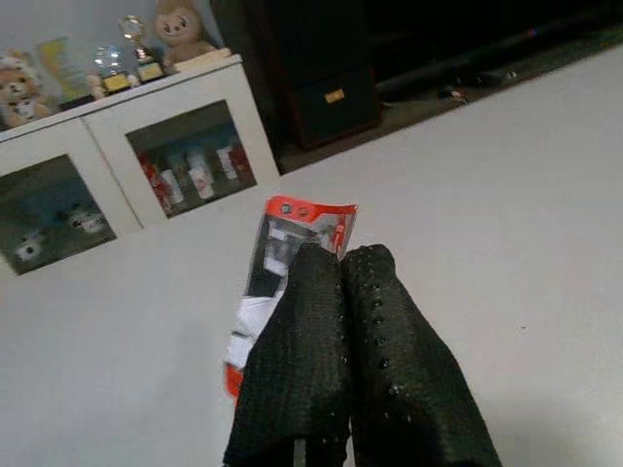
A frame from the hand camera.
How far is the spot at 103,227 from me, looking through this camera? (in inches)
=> 38.6 inches from the camera.
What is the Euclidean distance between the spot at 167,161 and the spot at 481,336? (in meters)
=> It's about 0.894 meters.
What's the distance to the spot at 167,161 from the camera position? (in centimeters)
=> Approximately 96.7 centimeters.
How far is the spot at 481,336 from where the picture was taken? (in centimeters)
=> About 22.1 centimeters.
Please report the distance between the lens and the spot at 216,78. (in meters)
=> Close to 0.865 meters.
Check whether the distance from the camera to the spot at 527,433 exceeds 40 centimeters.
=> No
